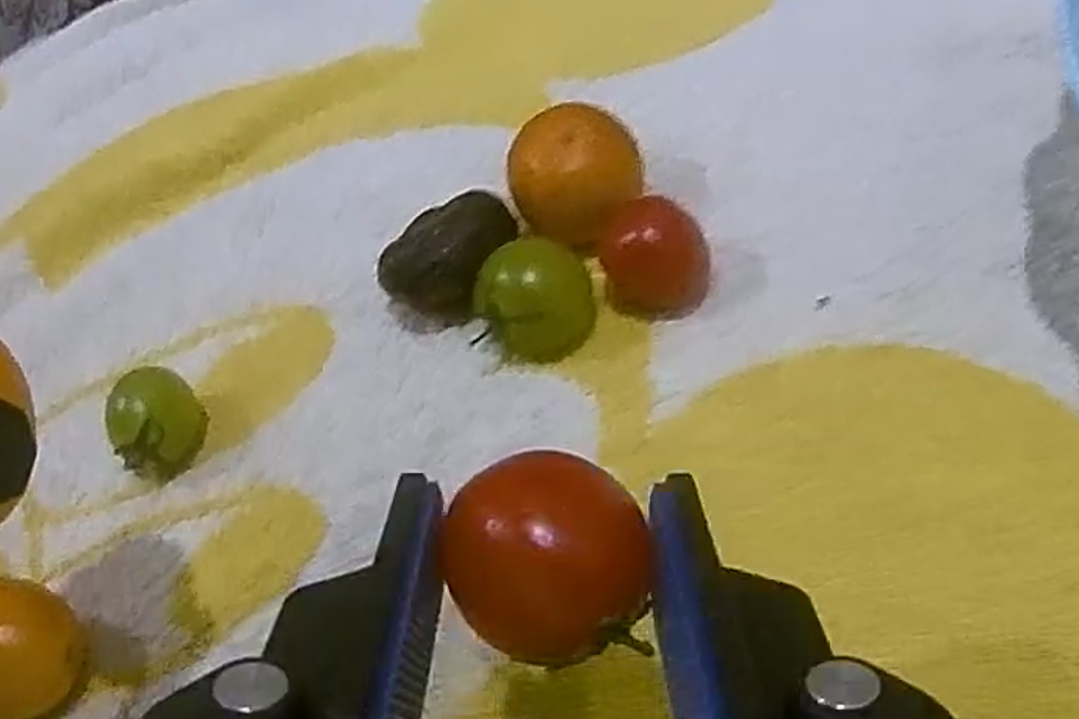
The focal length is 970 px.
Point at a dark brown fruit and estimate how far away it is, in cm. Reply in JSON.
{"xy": [445, 249], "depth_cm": 25.2}
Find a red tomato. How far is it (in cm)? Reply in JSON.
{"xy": [544, 555], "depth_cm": 11.2}
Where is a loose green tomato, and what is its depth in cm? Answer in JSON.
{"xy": [155, 417], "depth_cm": 24.0}
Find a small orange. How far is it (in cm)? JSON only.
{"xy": [7, 649], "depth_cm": 18.6}
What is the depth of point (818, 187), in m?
0.257
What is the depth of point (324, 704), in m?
0.078
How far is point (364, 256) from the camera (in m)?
0.293
